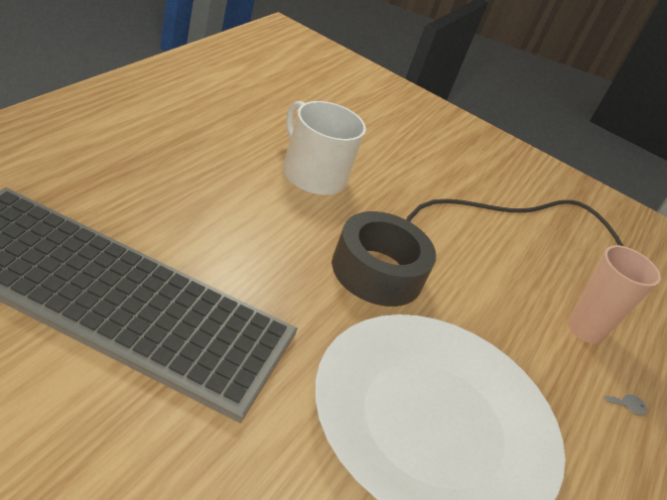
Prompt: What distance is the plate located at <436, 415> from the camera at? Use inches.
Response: Around 28.0 inches

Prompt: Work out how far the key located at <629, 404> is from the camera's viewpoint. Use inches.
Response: Around 31.6 inches

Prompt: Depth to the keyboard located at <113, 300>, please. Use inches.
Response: Around 27.2 inches

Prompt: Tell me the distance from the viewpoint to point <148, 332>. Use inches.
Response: Around 26.5 inches

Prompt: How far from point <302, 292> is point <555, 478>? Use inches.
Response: Around 12.7 inches

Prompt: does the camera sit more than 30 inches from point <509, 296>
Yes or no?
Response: Yes

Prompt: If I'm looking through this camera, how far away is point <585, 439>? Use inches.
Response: Around 29.5 inches

